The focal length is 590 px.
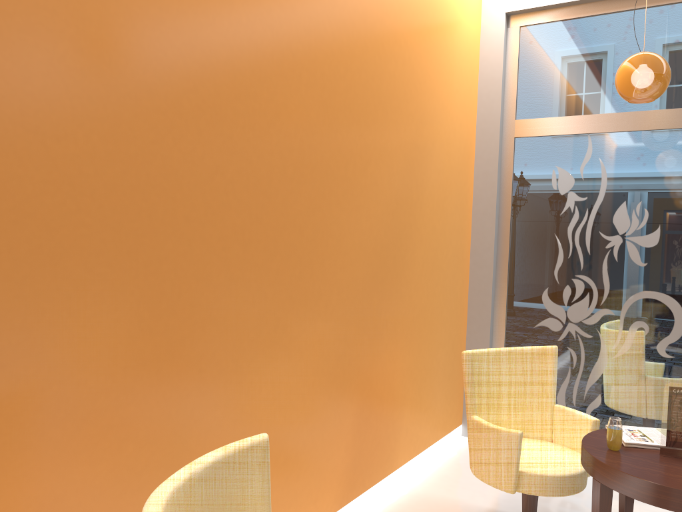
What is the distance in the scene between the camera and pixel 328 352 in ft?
10.2

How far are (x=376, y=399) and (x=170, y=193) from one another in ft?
6.62

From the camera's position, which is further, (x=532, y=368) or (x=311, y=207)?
(x=532, y=368)

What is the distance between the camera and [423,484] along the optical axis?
393 centimetres

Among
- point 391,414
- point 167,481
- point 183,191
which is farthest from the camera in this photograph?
point 391,414

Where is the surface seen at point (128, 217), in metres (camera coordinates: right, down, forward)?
(-0.71, -0.13, 1.99)

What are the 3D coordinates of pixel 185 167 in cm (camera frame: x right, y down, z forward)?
(-58, -33, 219)

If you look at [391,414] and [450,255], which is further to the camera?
[450,255]

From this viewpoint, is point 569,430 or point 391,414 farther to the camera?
point 391,414

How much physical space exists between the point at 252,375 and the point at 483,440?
132 centimetres

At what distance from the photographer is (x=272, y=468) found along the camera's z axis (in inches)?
108

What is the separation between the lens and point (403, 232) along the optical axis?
12.5 ft

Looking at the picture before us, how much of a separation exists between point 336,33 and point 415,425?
2.63 m

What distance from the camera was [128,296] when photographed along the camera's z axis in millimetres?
2003

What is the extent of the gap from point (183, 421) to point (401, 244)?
6.49 ft

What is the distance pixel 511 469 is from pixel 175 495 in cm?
207

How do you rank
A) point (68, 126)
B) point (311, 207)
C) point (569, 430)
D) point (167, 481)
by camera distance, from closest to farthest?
point (167, 481)
point (68, 126)
point (311, 207)
point (569, 430)

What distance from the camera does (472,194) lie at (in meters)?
4.92

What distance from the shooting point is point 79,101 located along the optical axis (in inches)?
71.3

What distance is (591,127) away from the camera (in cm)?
452

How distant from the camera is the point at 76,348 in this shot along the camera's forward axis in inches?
72.6

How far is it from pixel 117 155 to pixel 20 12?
482 mm

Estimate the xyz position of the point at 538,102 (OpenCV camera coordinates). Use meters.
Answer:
(1.58, -1.23, 4.74)
